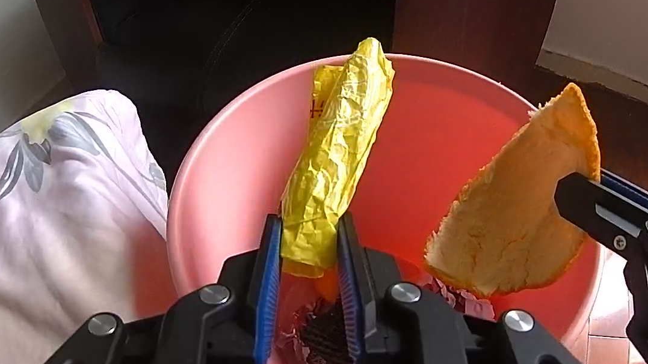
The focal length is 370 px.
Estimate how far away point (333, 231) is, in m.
0.114
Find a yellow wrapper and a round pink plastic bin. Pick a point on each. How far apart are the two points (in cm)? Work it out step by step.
Yellow wrapper: at (355, 91), depth ≈ 13.5 cm
Round pink plastic bin: at (449, 118), depth ≈ 25.3 cm
Offset in the image plane ≈ 8.3 cm
Depth offset = 25.3 - 13.5 = 11.8 cm
Distance = √(offset in the image plane² + depth offset²) = √(8.3² + 11.8²) = 14.4 cm
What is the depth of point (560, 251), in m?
0.120
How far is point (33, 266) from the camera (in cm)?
16.8
